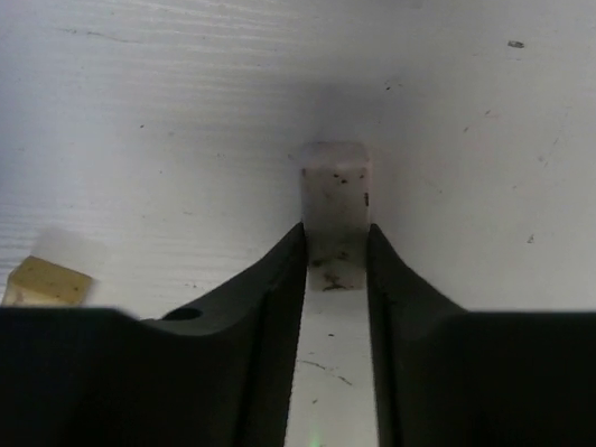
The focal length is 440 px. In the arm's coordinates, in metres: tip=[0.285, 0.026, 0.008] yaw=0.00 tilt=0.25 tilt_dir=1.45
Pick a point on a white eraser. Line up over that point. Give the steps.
White eraser: pixel (335, 189)
Going straight down, the gripper lands at: (336, 233)
Error right in the picture ≈ 0.000 m
Error up in the picture ≈ 0.027 m
Picture right, in the arm's axes = (cos(yaw), sin(yaw)) = (cos(0.00), sin(0.00)) = (1.000, 0.000)
Picture up, in the arm's axes = (-sin(yaw), cos(yaw)) = (0.000, 1.000)
Move = error right × picture right + error up × picture up = 0.000 × (1.000, 0.000) + 0.027 × (0.000, 1.000) = (0.000, 0.027) m
New position = tip + move = (0.285, 0.026) + (0.000, 0.027) = (0.285, 0.053) m
Distance to move = √(0.000² + 0.027²) = 0.027 m
Lined up to begin with (within 0.02 m)? 0.027 ≥ 0.02, so no
